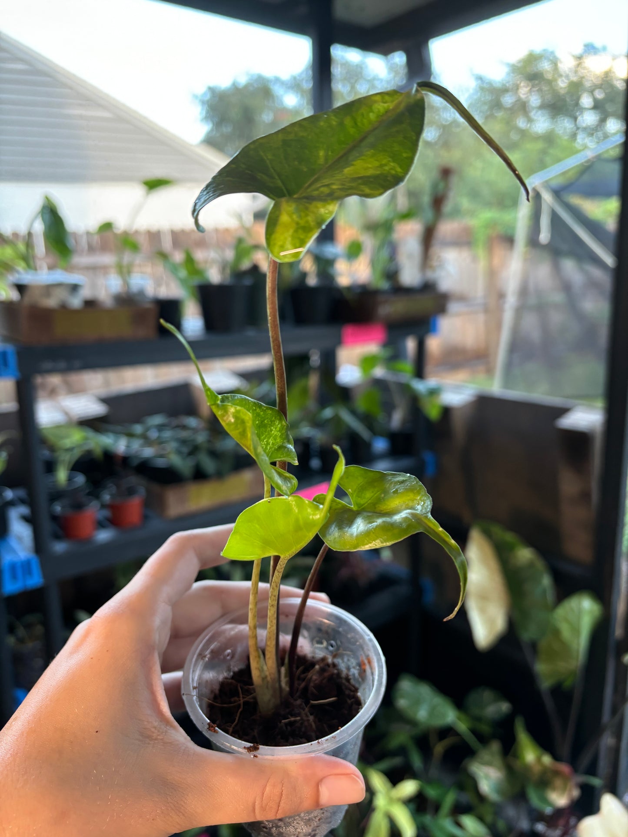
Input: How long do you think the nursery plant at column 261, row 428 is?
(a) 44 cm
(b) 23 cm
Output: (b) 23 cm
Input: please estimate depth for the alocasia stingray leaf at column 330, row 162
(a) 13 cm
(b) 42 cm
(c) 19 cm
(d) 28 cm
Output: (d) 28 cm
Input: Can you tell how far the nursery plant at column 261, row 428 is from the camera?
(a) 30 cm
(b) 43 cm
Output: (a) 30 cm
